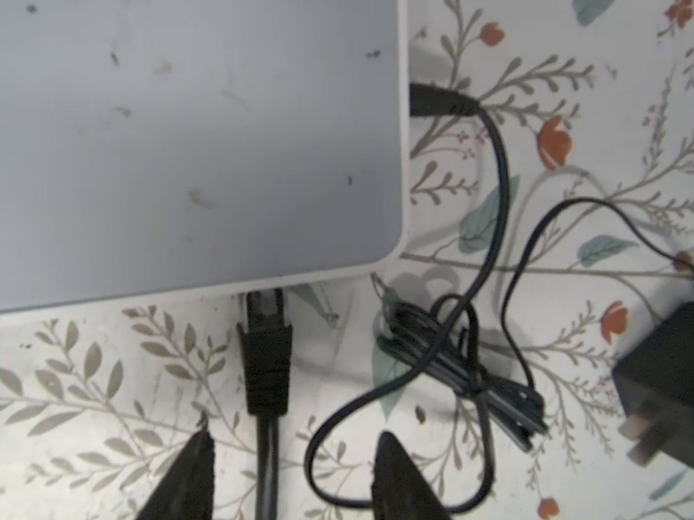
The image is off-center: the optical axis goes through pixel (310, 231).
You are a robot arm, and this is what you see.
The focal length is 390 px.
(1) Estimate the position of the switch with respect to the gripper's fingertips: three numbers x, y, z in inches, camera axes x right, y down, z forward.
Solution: (-1.2, -2.9, -0.6)
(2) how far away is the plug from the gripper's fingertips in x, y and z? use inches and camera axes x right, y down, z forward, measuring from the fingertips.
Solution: (-0.2, -0.7, 0.2)
